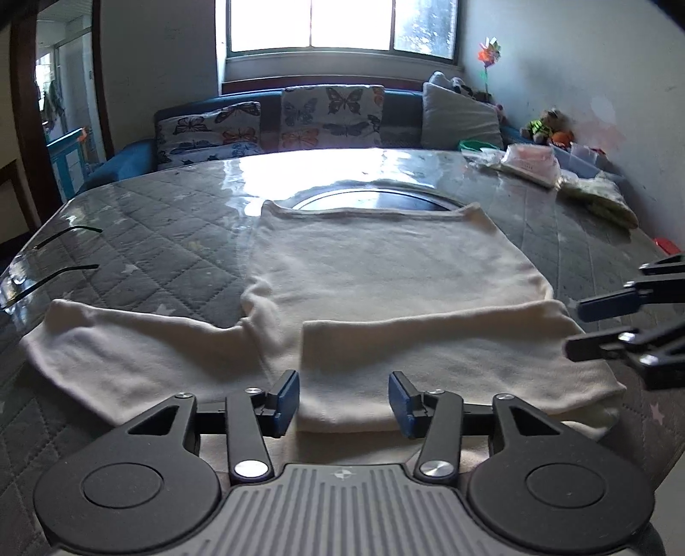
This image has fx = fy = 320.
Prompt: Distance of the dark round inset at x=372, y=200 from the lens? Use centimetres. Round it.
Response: 41 cm.

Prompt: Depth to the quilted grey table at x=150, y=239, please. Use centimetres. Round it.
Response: 33 cm.

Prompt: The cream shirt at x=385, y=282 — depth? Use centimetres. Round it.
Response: 27 cm.

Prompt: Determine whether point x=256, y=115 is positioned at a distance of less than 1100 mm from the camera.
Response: No.

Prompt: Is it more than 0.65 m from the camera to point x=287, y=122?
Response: Yes.

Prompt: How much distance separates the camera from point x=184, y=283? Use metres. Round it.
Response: 0.27 m.

